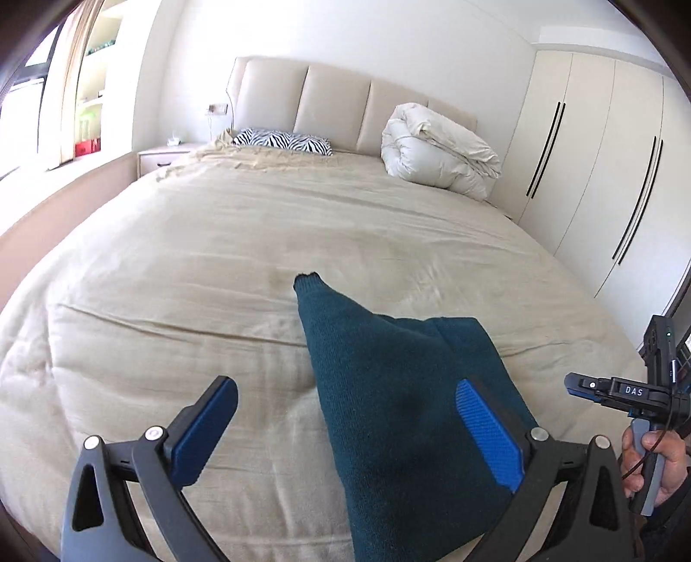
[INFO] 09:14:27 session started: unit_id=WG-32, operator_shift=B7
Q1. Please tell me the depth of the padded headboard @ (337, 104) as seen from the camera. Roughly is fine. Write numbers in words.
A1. one hundred fifty-one centimetres

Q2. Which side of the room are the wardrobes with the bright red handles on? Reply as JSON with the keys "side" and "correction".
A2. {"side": "right", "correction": "The wardrobe handles are black, not bright red."}

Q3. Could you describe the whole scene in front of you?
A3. I'm looking across a large bed with a beige cover in a bright bedroom, with a dark teal piece of fabric lying on it near my gripper. At the far end are a padded headboard, a patterned pillow and a bundled white duvet. There are tall pale wardrobes on the right, a window on the left, and a hand holding another gripper-like device at the right edge.

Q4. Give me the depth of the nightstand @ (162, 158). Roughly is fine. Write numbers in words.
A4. one hundred thirty-six centimetres

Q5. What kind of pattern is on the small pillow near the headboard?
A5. It has a black-and-white zebra-stripe pattern.

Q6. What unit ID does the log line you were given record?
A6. The log line records the unit ID as WG-32.

